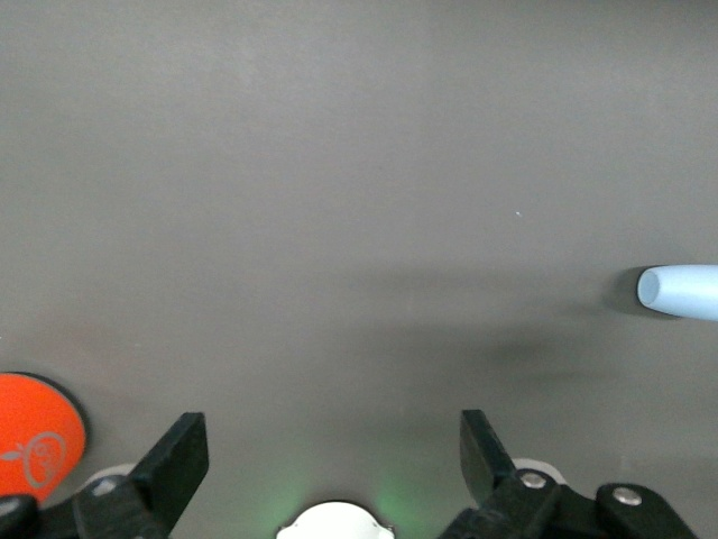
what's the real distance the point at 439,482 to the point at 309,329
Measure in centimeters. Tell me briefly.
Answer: The estimated distance from the point at 309,329 to the point at 439,482 is 32.5 cm.
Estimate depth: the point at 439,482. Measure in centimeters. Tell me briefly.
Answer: Along the camera's viewing axis, the point at 439,482 is 67.9 cm out.
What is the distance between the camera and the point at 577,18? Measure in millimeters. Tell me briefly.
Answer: Along the camera's viewing axis, the point at 577,18 is 509 mm out.
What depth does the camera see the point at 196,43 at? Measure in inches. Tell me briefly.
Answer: The point at 196,43 lies at roughly 19.8 in from the camera.
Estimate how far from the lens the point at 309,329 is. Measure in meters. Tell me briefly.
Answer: The camera is separated from the point at 309,329 by 0.605 m.
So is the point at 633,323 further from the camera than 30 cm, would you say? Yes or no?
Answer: yes
